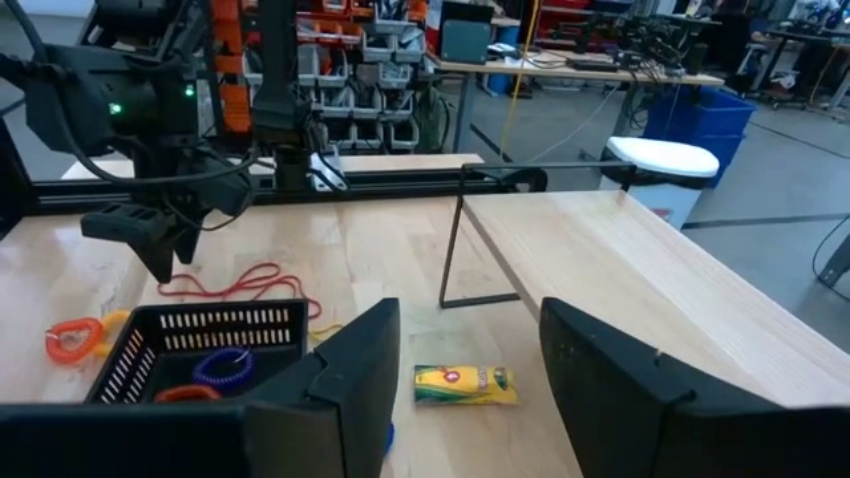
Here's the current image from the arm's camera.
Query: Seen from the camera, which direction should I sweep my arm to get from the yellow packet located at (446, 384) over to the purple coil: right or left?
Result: left
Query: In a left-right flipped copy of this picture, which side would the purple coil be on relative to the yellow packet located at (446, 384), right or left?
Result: right
